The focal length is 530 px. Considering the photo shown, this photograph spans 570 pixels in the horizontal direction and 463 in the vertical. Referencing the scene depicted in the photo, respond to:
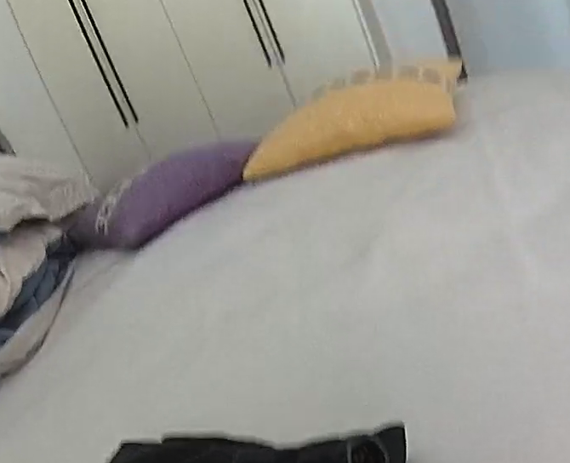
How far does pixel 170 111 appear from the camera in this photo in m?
2.217

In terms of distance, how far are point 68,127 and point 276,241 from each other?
76.67 inches

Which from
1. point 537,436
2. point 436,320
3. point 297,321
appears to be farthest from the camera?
point 297,321

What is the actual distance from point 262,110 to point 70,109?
883mm

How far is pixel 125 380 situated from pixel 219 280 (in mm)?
181

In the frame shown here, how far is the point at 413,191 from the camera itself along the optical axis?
0.660 metres

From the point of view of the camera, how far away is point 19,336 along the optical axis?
2.236 ft

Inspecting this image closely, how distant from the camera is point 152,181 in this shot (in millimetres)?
979

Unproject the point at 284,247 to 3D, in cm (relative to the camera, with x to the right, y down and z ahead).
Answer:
(0.0, 2.0, 65.3)

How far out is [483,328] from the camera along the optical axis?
14.15 inches

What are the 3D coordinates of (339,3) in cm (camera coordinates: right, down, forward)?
(18.2, -93.5, 196.0)

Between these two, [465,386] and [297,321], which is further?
[297,321]

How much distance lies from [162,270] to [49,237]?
344 millimetres

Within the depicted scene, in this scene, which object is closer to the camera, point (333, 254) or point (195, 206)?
point (333, 254)

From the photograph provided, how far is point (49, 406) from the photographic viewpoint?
529 millimetres

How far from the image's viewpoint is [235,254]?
697mm

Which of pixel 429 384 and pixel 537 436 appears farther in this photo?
pixel 429 384

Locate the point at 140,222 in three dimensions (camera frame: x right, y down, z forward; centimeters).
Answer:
(-25.8, -2.6, 92.3)

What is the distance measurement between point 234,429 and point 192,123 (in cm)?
200.8

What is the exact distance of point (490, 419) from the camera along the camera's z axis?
27.7 centimetres

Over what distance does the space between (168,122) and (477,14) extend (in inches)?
70.22

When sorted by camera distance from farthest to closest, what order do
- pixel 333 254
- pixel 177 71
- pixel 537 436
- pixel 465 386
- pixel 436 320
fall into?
pixel 177 71, pixel 333 254, pixel 436 320, pixel 465 386, pixel 537 436

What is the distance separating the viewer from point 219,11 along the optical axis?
2015 millimetres
